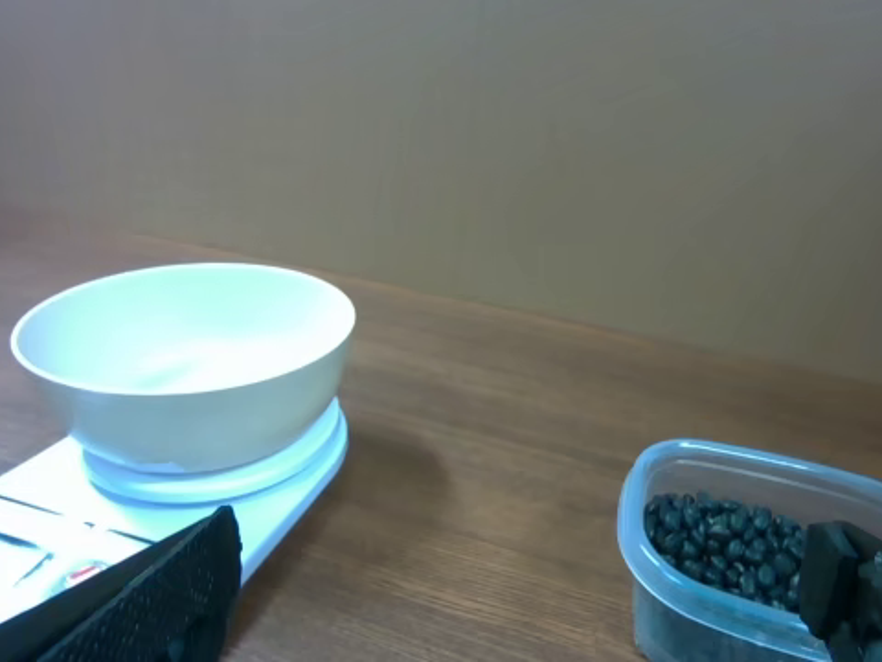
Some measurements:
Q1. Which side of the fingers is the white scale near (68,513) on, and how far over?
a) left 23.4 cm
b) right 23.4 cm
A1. a

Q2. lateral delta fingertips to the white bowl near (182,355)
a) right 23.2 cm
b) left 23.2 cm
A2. b

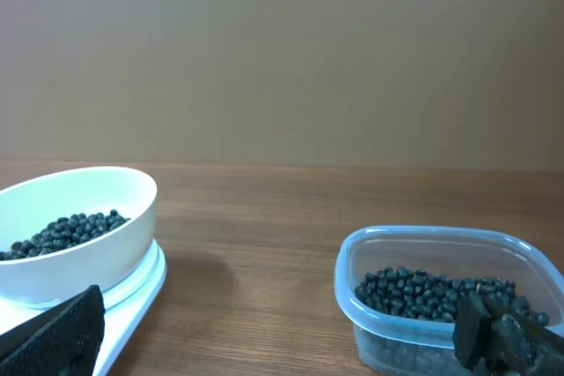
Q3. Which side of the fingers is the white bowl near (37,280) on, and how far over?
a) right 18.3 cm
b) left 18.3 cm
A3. b

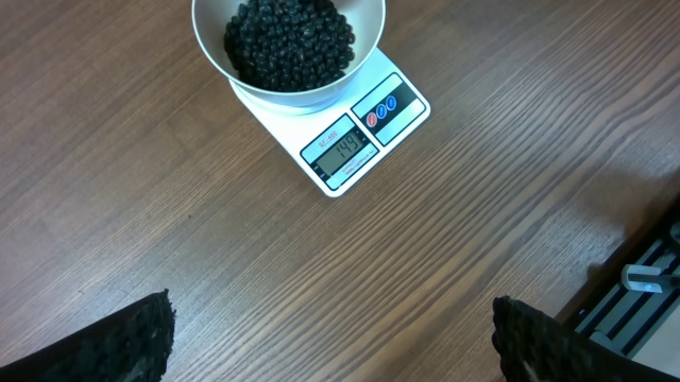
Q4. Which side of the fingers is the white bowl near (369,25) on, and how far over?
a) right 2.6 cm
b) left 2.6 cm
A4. a

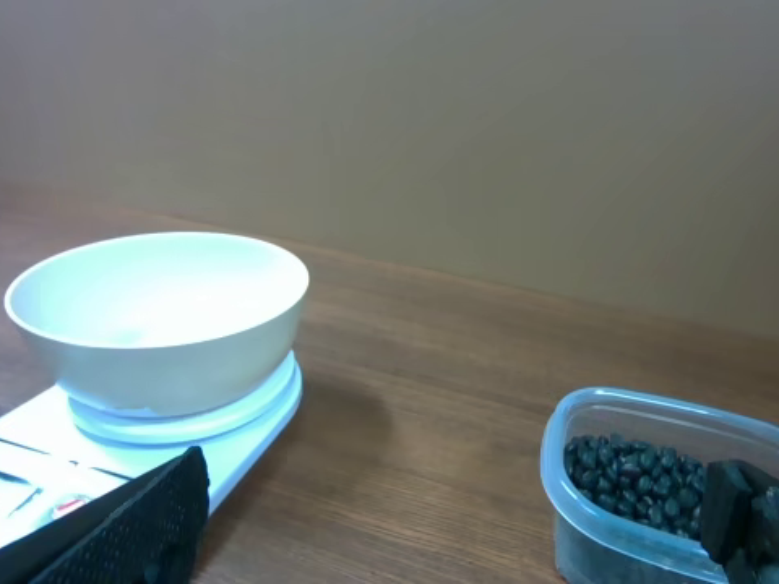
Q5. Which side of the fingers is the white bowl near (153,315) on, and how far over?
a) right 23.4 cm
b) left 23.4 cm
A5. b

